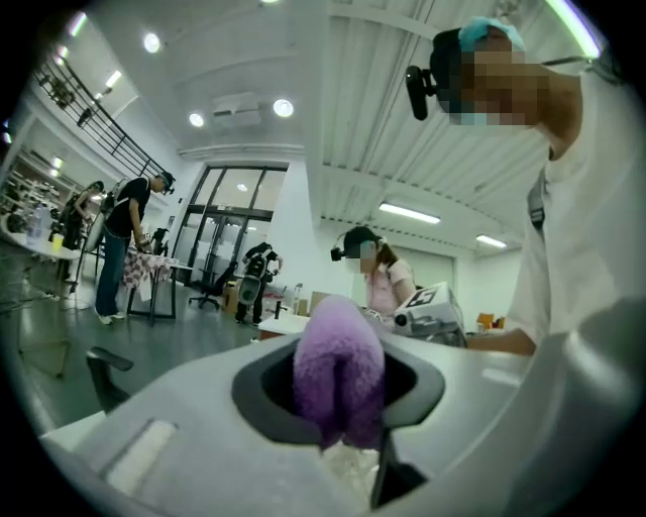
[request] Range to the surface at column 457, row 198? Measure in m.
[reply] 2.16
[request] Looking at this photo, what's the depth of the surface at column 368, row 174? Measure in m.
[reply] 2.17
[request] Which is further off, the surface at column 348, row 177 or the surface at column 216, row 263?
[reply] surface at column 216, row 263
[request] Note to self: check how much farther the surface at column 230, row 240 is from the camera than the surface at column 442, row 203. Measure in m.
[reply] 1.69
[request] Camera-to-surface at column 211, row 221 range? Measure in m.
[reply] 3.94
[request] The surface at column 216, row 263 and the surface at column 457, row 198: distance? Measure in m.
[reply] 5.95
